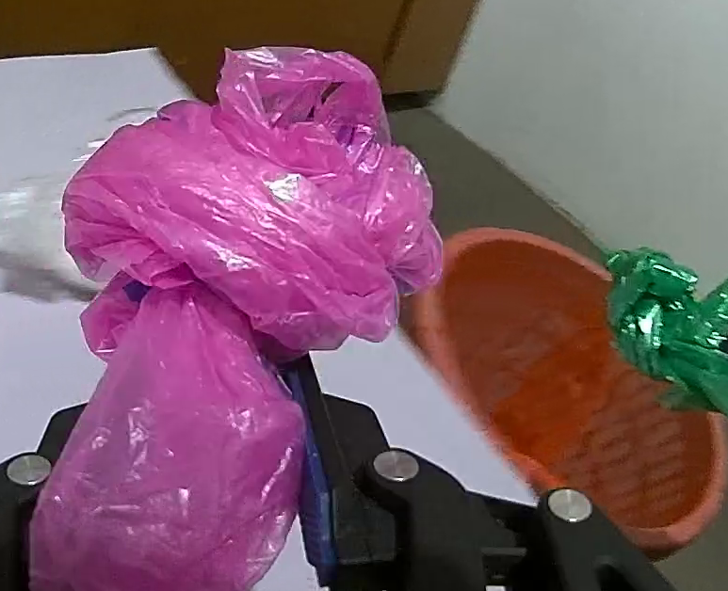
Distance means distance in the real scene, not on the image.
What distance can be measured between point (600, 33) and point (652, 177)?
0.43 meters

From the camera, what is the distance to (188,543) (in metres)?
0.07

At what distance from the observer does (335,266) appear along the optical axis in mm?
100

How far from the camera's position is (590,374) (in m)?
0.49

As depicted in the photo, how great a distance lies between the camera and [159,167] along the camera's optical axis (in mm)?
92

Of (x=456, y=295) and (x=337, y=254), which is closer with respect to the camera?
(x=337, y=254)

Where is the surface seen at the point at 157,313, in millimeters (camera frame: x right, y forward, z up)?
(-32, 88, -3)

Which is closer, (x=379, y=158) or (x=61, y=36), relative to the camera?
(x=379, y=158)

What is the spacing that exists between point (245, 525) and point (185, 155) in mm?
62

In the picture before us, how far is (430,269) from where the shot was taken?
12.1 cm

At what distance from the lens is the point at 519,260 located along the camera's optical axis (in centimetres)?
47.4

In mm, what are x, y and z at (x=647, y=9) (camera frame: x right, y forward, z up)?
(847, 1349, 732)

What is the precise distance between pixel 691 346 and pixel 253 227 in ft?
0.57

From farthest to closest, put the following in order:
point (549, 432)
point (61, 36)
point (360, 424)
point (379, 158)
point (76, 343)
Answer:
point (61, 36), point (549, 432), point (76, 343), point (379, 158), point (360, 424)

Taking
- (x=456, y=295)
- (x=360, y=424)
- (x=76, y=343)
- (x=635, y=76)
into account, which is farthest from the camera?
(x=635, y=76)

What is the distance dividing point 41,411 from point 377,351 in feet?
0.52

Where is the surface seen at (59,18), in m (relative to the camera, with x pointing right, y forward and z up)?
(-0.550, 0.880, 0.516)

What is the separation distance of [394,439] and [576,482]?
30.3 centimetres

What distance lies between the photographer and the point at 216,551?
2.85 inches

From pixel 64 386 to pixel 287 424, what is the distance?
0.17 metres

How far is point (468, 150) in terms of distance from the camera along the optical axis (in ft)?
6.00

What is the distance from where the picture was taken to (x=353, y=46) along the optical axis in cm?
146.9
